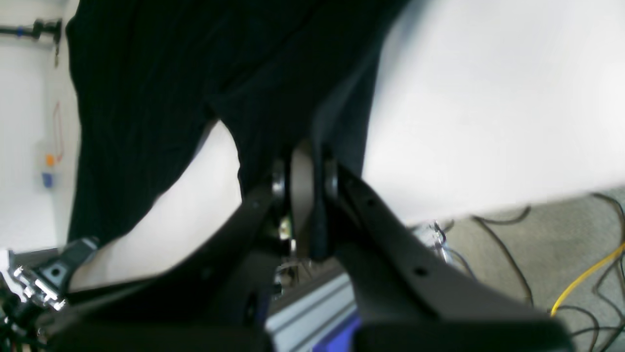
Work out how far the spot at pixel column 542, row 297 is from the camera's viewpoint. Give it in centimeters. Roughly 66.3 cm.
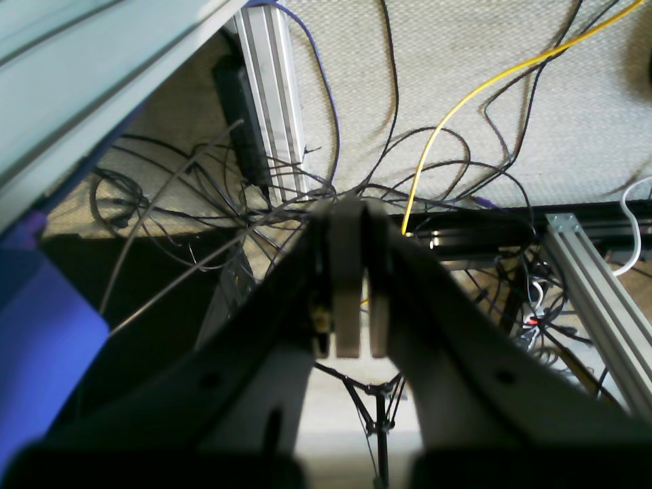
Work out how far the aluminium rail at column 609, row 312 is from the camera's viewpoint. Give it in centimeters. Roughly 49.9 cm.
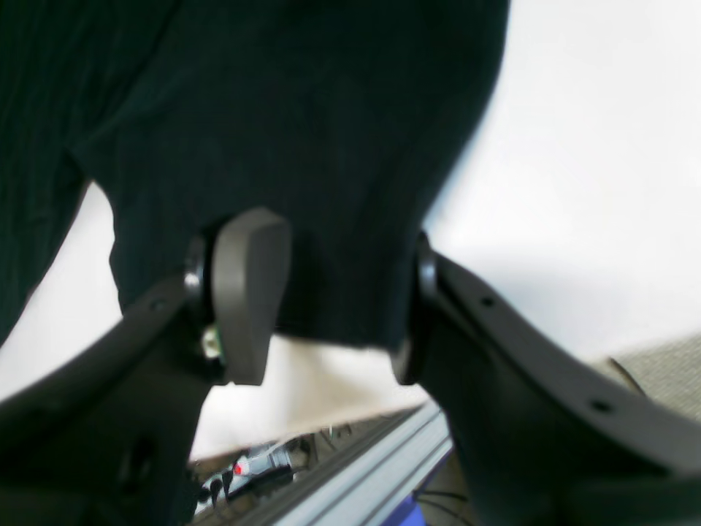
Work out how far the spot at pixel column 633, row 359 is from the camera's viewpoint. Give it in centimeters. Roughly 69.3 cm.
